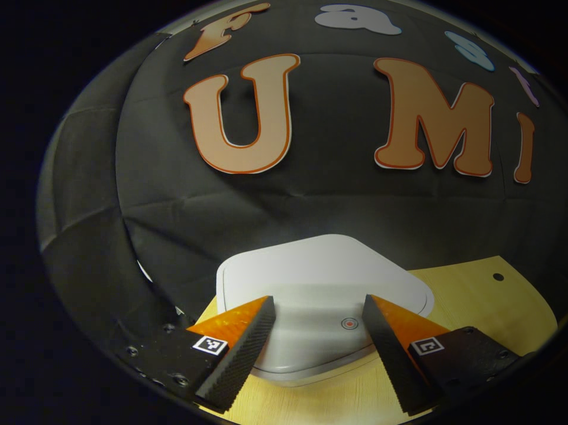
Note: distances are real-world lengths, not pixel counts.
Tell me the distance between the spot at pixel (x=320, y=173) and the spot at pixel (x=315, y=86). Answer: Roughly 9.2 inches.
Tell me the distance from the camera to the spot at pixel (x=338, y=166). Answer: Roughly 15.7 inches.
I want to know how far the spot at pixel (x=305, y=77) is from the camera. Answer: Roughly 12.5 inches.
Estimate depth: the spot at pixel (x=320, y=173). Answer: Roughly 16.4 inches.
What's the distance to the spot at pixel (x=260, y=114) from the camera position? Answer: Roughly 14.5 inches.
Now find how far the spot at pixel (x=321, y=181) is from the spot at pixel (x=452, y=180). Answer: Roughly 14.0 inches.
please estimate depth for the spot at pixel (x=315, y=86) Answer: Roughly 12.7 inches.
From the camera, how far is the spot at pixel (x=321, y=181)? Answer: Roughly 16.7 inches.
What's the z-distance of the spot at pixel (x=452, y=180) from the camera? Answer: Roughly 13.5 inches.
